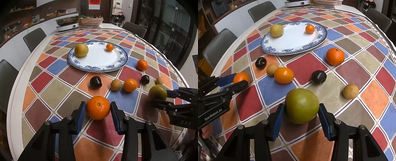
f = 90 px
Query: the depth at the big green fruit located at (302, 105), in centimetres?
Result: Around 9.5 cm
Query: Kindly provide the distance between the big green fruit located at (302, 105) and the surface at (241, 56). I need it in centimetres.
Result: Around 29.1 cm
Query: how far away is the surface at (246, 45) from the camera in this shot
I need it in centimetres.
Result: Around 30.2 cm
